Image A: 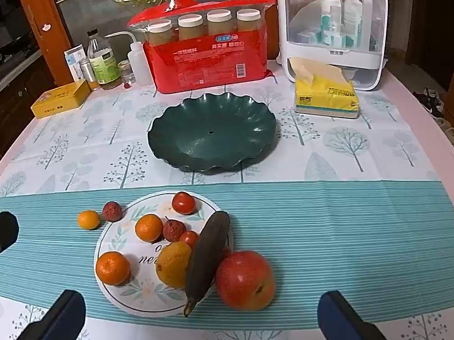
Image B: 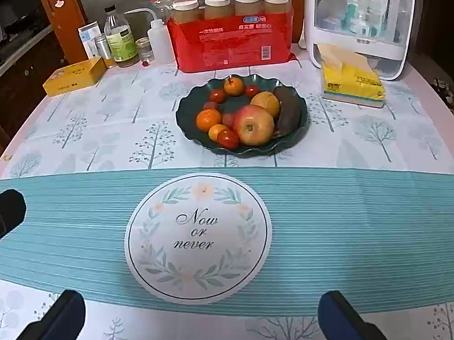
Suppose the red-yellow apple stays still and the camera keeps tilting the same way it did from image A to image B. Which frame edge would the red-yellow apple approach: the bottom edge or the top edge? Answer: The top edge
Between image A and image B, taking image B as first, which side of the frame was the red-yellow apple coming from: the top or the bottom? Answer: The top
